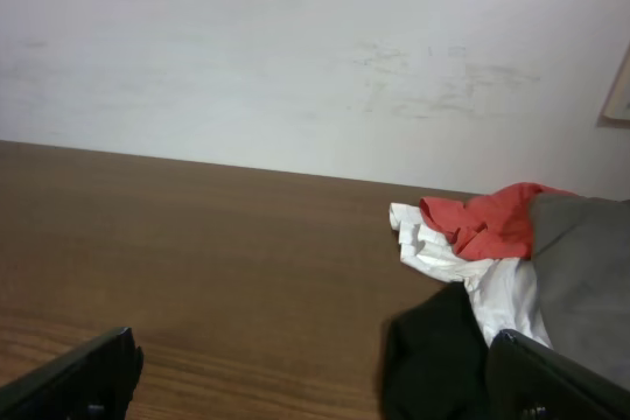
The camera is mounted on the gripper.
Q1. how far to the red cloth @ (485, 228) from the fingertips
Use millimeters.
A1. 411 mm.

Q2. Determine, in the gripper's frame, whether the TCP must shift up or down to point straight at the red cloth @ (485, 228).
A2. Down.

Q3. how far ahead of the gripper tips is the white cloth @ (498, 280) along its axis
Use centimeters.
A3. 24.1 cm.

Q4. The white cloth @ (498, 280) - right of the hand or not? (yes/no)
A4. Yes.

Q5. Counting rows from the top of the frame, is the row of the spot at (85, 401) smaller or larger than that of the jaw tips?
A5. Larger.

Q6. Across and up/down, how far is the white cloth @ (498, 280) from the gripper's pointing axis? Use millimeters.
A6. 183 mm right and 149 mm down.

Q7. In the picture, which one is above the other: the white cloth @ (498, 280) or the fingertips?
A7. The white cloth @ (498, 280).

